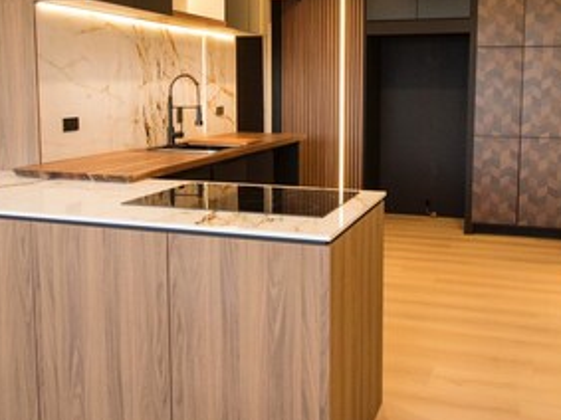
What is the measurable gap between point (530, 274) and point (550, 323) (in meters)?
0.89

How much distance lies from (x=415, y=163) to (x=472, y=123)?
1.02m

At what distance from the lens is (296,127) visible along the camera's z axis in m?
5.80

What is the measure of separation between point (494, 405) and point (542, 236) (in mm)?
3029

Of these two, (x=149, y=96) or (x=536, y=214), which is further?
(x=536, y=214)

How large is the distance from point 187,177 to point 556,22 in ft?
11.7

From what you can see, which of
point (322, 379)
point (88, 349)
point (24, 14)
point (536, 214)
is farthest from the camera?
point (536, 214)

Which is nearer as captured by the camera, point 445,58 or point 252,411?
point 252,411

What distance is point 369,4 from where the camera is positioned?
523cm

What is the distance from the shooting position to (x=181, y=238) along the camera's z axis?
1.89 m

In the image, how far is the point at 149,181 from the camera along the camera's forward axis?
9.36 ft

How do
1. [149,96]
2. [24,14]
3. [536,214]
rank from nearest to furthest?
[24,14]
[149,96]
[536,214]

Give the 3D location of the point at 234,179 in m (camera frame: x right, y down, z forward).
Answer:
(-0.31, -0.24, 4.06)

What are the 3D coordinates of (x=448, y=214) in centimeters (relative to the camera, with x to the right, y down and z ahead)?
(185, 4, 597)

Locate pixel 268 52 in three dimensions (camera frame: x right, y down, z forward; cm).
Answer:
(-11, -165, 568)

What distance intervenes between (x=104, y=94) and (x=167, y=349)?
2.16 m

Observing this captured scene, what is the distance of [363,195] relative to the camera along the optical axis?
7.41 ft

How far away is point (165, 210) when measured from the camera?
6.81 feet

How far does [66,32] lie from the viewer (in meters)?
3.23

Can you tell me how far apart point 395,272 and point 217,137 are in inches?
72.9

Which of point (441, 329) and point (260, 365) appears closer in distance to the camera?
point (260, 365)

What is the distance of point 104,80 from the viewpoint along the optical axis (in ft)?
11.8

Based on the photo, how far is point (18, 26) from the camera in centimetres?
305
